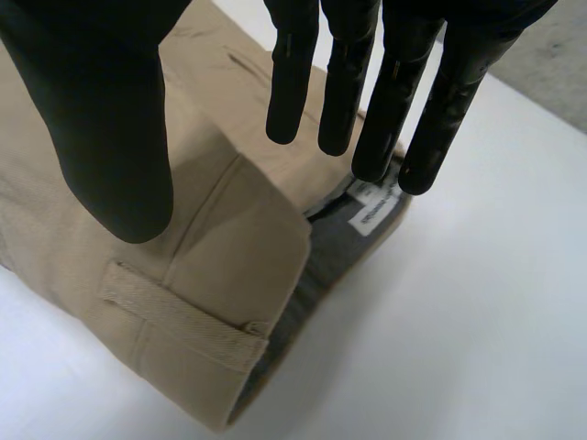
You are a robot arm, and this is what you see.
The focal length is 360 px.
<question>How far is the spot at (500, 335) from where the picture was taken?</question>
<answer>Approx. 34.6 centimetres</answer>
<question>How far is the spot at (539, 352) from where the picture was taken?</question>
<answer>Approx. 34.3 centimetres</answer>
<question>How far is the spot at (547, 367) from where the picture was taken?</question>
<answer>Approx. 33.7 centimetres</answer>
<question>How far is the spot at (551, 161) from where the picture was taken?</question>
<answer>Approx. 49.6 centimetres</answer>
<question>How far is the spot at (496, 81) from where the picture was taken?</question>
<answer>Approx. 58.6 centimetres</answer>
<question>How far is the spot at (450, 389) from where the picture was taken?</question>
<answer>Approx. 31.3 centimetres</answer>
